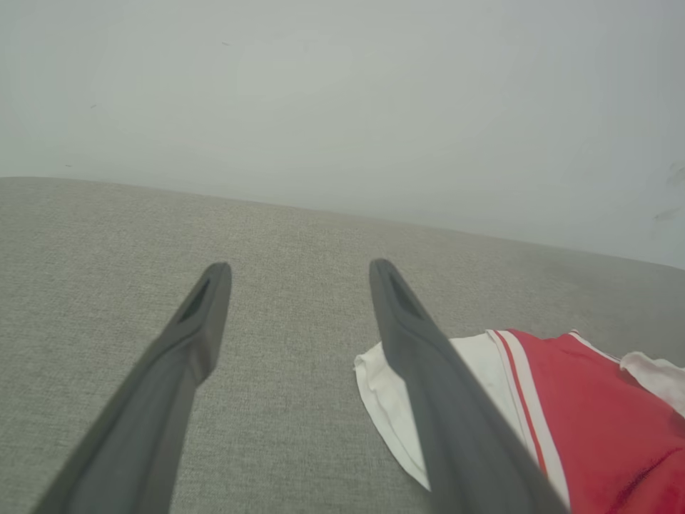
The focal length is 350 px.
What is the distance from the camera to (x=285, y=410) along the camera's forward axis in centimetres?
21.0

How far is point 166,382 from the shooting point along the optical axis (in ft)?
0.21

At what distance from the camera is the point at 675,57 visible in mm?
544

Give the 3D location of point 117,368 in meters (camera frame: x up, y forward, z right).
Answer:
(-0.069, 0.207, -0.140)

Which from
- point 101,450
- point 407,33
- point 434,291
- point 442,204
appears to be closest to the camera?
point 101,450

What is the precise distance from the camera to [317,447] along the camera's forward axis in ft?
0.65

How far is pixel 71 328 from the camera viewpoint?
22.1 cm

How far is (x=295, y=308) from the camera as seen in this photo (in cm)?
27.9

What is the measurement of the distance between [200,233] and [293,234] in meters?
0.10

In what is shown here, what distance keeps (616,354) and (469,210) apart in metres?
0.39

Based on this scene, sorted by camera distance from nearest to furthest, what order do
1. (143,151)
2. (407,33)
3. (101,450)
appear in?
(101,450), (407,33), (143,151)

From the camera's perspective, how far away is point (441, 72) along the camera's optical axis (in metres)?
0.53

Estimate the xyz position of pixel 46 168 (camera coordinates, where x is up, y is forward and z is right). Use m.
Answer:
(0.154, 0.559, -0.517)

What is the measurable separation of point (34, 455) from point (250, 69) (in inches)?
20.20

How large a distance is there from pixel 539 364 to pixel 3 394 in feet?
1.14

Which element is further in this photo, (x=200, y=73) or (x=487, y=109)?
(x=487, y=109)

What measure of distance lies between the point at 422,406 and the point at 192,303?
57 millimetres

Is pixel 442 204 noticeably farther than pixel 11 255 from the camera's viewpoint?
Yes

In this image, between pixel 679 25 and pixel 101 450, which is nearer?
pixel 101 450

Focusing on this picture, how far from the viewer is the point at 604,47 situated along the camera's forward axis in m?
0.53

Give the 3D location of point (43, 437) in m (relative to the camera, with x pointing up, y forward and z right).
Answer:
(-0.095, 0.168, -0.156)

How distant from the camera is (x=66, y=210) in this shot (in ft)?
1.11

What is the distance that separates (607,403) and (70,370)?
35.3 centimetres
